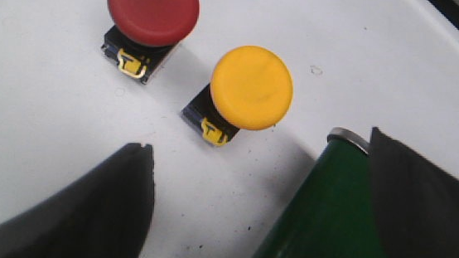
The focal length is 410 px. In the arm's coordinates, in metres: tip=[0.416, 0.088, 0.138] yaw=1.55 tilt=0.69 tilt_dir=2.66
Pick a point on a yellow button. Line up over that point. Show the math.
Yellow button: pixel (252, 87)
Where the gripper would land: (176, 184)
Gap right in the image ≈ 0.016 m
Gap up in the image ≈ 0.043 m
Image right, in the arm's axes = (cos(yaw), sin(yaw)) = (cos(1.55), sin(1.55)) = (0.021, 1.000)
Image up, in the arm's axes = (-sin(yaw), cos(yaw)) = (-1.000, 0.021)
Move = gap right × image right + gap up × image up = 0.016 × (0.021, 1.000) + 0.043 × (-1.000, 0.021) = (-0.043, 0.017) m
Goal = tip + move = (0.416, 0.088) + (-0.043, 0.017) = (0.373, 0.105) m
Length of the move = √((-0.043)² + 0.017²) = 0.046 m
Lined up already (within 0.02 m)? 0.046 ≥ 0.02, so no
